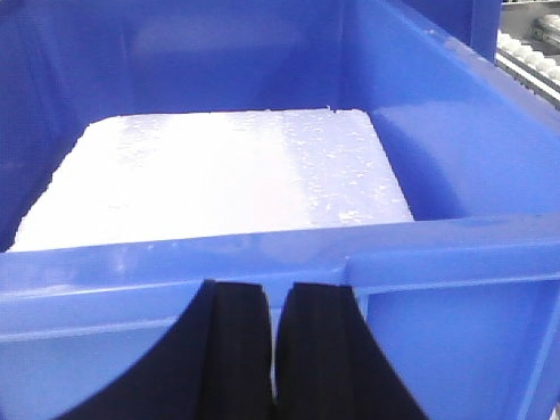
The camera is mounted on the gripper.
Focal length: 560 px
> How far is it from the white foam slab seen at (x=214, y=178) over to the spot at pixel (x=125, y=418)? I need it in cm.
It comes to 33.7 cm.
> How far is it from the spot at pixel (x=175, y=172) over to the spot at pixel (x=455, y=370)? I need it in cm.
It comes to 25.2 cm.
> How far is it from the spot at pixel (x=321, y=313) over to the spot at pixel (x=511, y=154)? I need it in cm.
It comes to 20.5 cm.
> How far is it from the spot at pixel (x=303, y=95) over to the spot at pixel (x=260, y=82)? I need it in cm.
It comes to 5.0 cm.
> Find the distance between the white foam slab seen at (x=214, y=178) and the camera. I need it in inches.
Roughly 15.8 in.
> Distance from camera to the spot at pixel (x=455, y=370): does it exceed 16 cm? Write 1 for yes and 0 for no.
1
